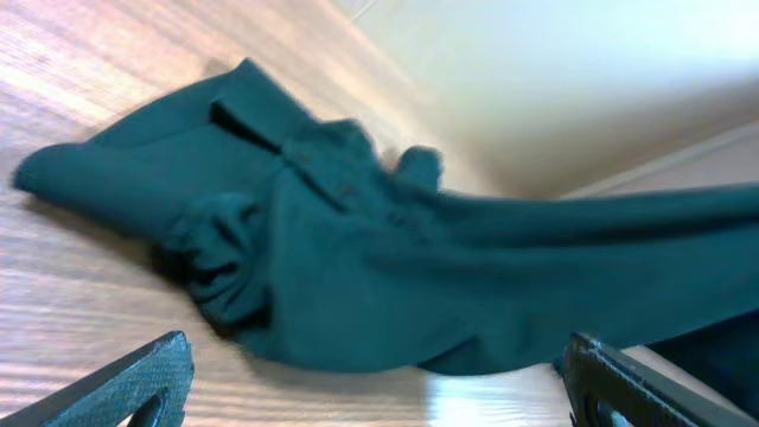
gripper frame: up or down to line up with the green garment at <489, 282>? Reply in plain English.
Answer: In the tool frame, the vertical direction toward the green garment at <489, 282> is down.
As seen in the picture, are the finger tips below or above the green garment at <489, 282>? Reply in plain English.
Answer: In the picture, the finger tips are below the green garment at <489, 282>.
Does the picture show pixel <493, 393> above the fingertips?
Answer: No.
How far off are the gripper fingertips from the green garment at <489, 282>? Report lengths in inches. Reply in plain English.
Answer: Right now, the green garment at <489, 282> is 8 inches from the gripper tips.
